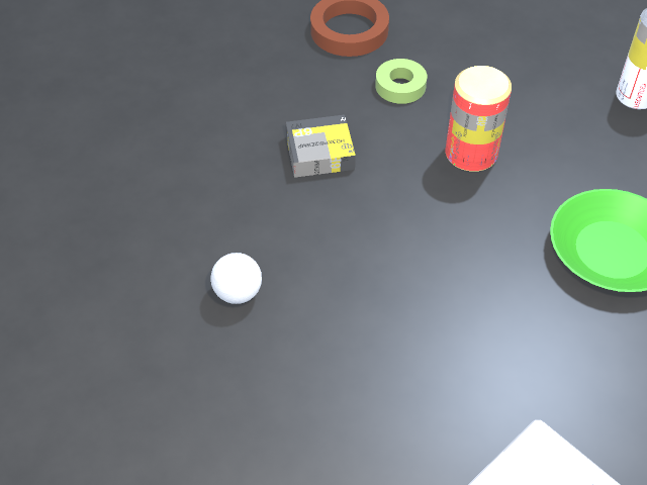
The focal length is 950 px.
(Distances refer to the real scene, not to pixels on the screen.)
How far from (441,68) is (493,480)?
1.995 feet

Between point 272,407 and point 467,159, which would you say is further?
point 467,159

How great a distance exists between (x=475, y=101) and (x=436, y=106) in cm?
16.9

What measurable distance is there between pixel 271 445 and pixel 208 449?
64 mm

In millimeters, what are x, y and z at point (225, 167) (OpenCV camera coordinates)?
(-124, -95, 1195)

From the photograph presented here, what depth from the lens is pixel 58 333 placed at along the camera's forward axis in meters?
1.041

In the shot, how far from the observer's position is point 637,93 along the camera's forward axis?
4.036 ft

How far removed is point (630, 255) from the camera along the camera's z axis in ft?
3.615

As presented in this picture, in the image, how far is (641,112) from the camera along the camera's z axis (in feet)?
4.106

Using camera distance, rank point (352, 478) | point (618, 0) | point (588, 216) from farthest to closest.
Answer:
point (618, 0) → point (588, 216) → point (352, 478)

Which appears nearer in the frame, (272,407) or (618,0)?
(272,407)

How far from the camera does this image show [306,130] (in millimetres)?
1195

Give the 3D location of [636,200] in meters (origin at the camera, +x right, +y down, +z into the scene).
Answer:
(0.370, -0.050, 1.130)

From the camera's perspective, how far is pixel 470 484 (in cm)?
92.0

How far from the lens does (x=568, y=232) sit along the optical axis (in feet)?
3.658

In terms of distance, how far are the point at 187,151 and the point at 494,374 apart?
48.5 centimetres

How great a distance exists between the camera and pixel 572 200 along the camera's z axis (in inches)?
44.39

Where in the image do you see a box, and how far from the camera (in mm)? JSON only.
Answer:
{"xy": [319, 146], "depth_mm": 1179}
